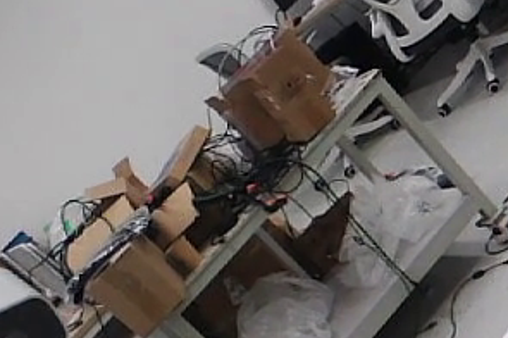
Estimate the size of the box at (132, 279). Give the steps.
Actual size ≈ 21.1 cm
Opposite edges: (112, 259), (167, 314)
Size in the image = sqrt((167 - 112)^2 + (314 - 259)^2) = 78 px
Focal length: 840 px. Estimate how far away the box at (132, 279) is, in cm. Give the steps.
Distance from the camera = focal length * actual size / size in the image = 840 * 21.1 / 78 = 227.2 cm
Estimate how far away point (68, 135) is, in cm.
418.9
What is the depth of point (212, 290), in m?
2.765
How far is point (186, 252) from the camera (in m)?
2.416
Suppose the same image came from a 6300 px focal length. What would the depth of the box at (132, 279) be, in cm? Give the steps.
Distance from the camera = focal length * actual size / size in the image = 6300 * 21.1 / 78 = 1704.2 cm
